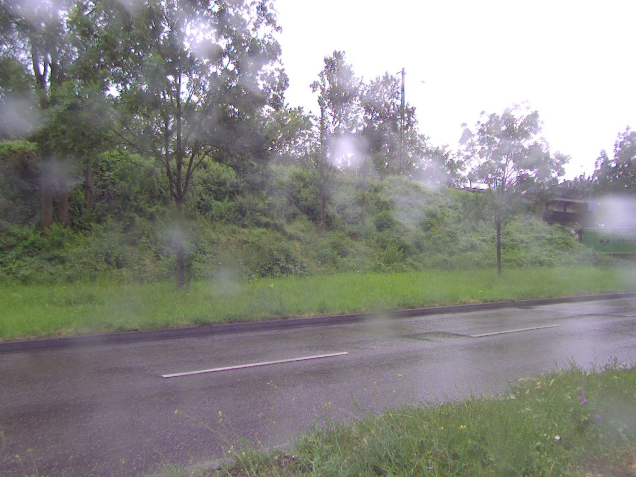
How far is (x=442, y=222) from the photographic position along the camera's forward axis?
29122 mm

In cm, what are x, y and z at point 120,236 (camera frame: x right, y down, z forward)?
(-752, -6, 1746)

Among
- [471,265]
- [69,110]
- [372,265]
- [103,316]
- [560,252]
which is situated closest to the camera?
[103,316]

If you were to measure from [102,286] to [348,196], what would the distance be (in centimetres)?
1776

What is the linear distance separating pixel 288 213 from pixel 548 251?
17.3 metres

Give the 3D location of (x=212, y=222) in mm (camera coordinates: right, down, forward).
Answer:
(-4647, -696, 20537)

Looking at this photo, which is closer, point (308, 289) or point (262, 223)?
point (308, 289)

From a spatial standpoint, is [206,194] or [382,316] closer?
[382,316]

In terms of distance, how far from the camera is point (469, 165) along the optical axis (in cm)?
2170

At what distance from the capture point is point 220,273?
14.4 meters

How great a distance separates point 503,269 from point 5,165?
71.4ft

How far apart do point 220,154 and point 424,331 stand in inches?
304

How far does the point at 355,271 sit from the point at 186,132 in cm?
882

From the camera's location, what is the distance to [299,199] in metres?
24.8

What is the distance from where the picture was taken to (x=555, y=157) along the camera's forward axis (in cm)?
2062

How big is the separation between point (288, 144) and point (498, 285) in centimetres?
4079

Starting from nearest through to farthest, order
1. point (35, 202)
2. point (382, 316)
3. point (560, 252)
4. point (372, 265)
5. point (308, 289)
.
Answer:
point (382, 316), point (308, 289), point (35, 202), point (372, 265), point (560, 252)

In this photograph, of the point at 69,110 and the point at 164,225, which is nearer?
the point at 69,110

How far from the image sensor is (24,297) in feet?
34.7

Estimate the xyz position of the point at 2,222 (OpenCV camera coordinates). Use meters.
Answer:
(-10.52, -0.52, 15.06)

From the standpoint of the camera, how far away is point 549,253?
30.2 metres

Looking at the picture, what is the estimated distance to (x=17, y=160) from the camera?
60.9 ft

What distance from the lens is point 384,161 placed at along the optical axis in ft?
260
